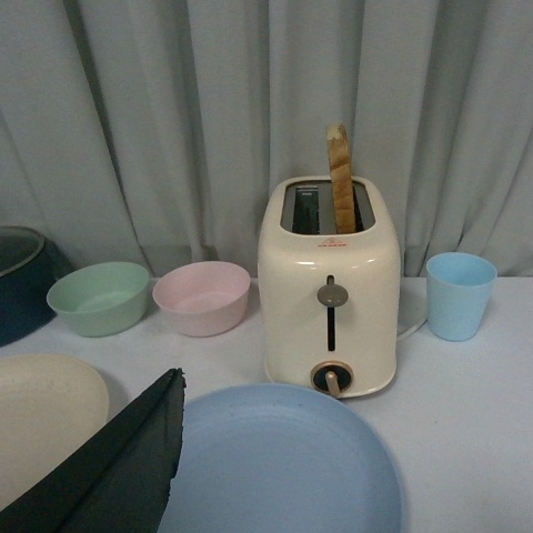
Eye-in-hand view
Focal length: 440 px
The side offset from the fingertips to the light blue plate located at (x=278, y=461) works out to 3.6 cm to the left.
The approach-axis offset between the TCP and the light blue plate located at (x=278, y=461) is 16.5 cm.
